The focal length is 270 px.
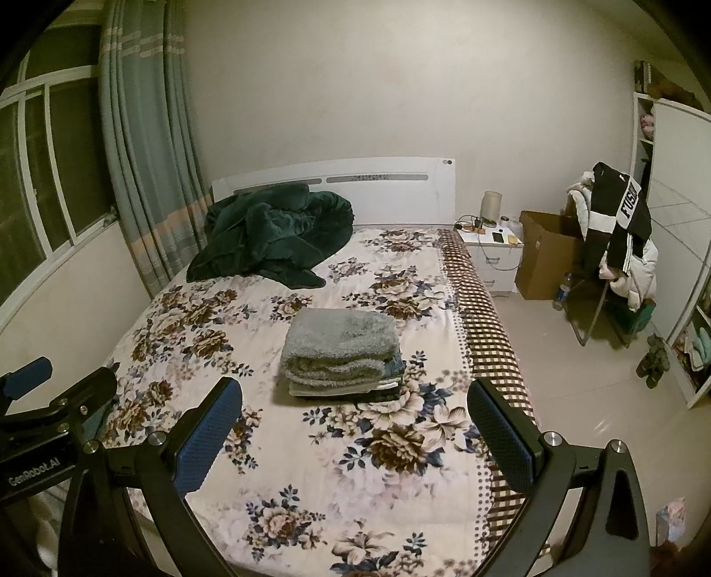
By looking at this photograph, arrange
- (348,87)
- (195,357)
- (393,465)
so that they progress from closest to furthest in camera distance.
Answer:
(393,465), (195,357), (348,87)

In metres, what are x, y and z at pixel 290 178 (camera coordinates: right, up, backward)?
(-0.445, 0.858, -1.757)

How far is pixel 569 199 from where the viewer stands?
4.603ft

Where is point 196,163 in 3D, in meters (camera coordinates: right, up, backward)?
(-1.196, 1.038, -1.629)

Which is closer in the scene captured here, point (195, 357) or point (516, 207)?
point (195, 357)

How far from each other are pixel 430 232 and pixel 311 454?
1465 millimetres

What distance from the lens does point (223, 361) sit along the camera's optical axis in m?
0.884

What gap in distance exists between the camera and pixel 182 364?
866mm

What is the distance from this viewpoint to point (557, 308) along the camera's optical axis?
164.0 centimetres

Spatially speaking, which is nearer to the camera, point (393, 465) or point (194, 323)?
point (393, 465)

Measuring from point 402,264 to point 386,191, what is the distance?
2.206 feet

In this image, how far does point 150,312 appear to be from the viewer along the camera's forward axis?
1.131 m

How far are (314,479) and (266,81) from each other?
2141 mm

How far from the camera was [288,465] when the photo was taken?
23.47 inches

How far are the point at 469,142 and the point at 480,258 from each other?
799mm

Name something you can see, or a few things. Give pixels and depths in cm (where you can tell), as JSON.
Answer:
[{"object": "nightstand", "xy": [491, 249], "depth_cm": 159.1}, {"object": "clothes-draped chair", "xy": [618, 240]}, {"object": "cardboard box", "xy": [545, 258], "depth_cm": 152.5}, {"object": "folded grey fluffy towel", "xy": [340, 342], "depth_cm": 69.3}, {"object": "dark green blanket", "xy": [267, 235], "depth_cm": 128.6}, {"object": "floral bed", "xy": [400, 444], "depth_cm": 62.7}]

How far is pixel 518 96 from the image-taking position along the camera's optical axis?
4.007 feet

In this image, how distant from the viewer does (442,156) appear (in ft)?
5.206
